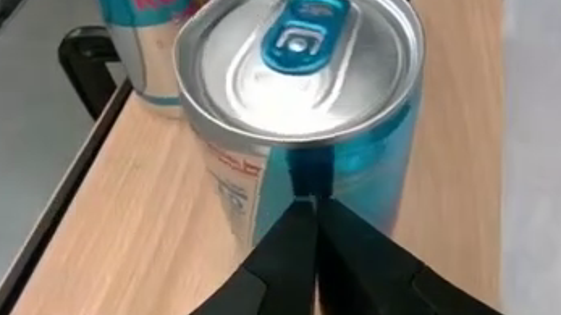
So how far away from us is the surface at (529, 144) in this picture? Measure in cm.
29.7
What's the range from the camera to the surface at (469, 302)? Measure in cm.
6.6
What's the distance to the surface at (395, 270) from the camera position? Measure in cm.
7.4
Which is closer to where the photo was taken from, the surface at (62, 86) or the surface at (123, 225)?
surface at (123, 225)
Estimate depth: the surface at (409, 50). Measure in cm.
10.6
